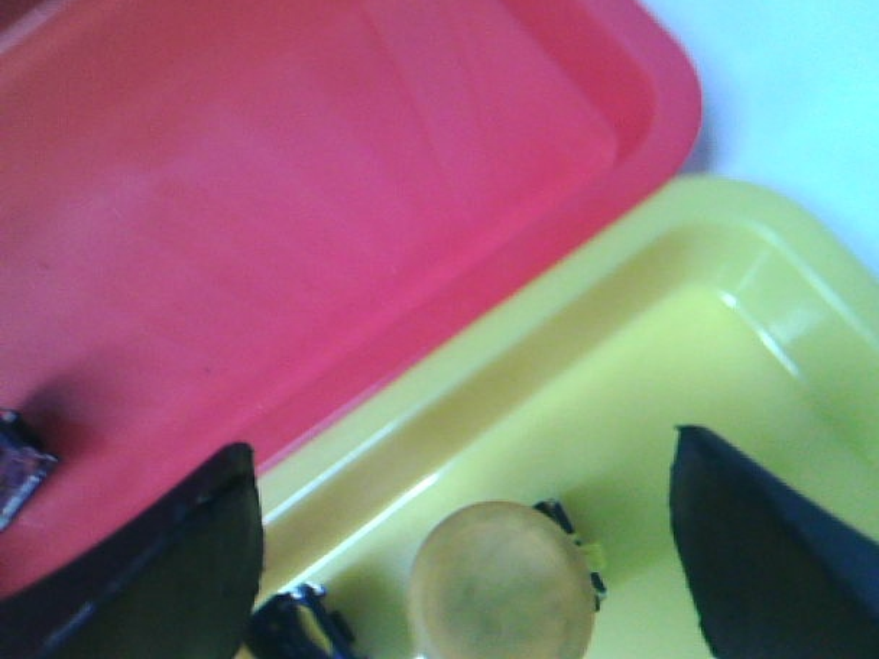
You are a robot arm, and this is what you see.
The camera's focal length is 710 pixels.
Which way is the red tray at (291, 182) from the hand, and how far along each of the hand's axes in centimetres?
Answer: 6.8 to the left / 1.6 up / 17.1 forward
How far do the fingertips need to slide left or right to match up with the yellow button at (499, 580) in centimetres?
Answer: 0.5 to the right
Advance the TCP 4 centimetres along its approach direction: would it remain short of the yellow button at (499, 580)? Yes or no?
Answer: No.
For the gripper to line up with the yellow button at (499, 580), what vertical move in the gripper frame is needed in centimetres?
Answer: 3.6 down
For alignment with the yellow tray at (752, 328), would you move the gripper left or right?
Answer: right
